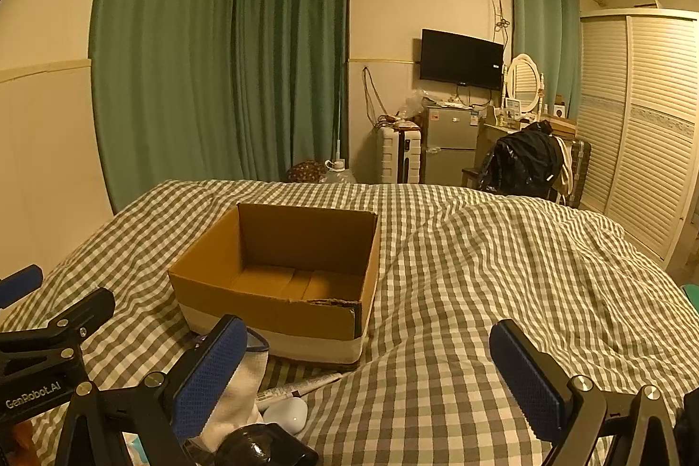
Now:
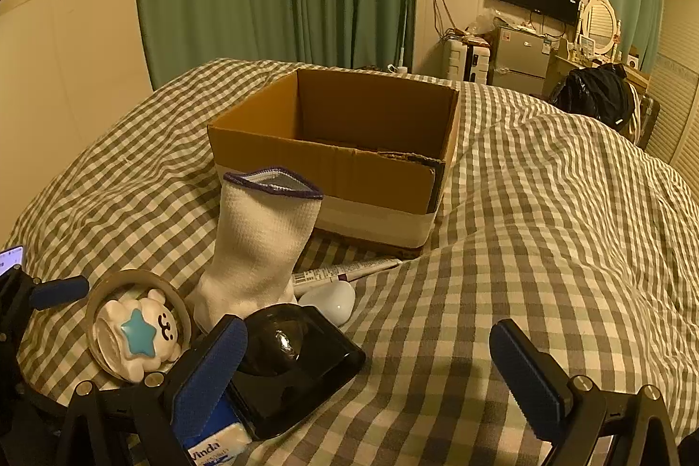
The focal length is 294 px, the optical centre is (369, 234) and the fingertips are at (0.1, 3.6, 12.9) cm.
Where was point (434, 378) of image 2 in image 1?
out of view
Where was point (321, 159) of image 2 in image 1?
[263, 306]
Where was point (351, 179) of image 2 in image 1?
[289, 320]
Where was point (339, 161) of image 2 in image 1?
[278, 307]
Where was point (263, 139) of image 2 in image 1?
[215, 288]
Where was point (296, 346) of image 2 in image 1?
[267, 452]
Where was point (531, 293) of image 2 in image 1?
[436, 397]
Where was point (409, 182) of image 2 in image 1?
[335, 320]
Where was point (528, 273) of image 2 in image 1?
[436, 379]
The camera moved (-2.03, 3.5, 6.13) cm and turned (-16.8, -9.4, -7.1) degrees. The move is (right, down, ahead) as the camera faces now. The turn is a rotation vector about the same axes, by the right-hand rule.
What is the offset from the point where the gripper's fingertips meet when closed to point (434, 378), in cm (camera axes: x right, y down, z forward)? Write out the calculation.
In image 1: out of view, so can't triangulate
Estimated depth ~ 11.7 cm
Right of the camera ~ 2.9 cm
Down from the camera ~ 6.4 cm
From the fingertips = (right, down, depth) - fingertips = (2.9, 6.4, 11.7) - (0.1, 3.6, 12.9) = (2.8, 2.8, -1.2) cm
If I closed now, would that point be between the fingertips? no
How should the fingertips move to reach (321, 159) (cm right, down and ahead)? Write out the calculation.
In image 1: (263, 306)
Lens distortion: too large to triangulate
Estimated depth ~ 21.3 cm
Right of the camera ~ -3.6 cm
Down from the camera ~ -5.6 cm
From the fingertips = (right, down, depth) - fingertips = (-3.6, -5.6, 21.3) - (0.1, 3.6, 12.9) = (-3.7, -9.2, 8.4) cm
If I closed now, would that point be between the fingertips? no
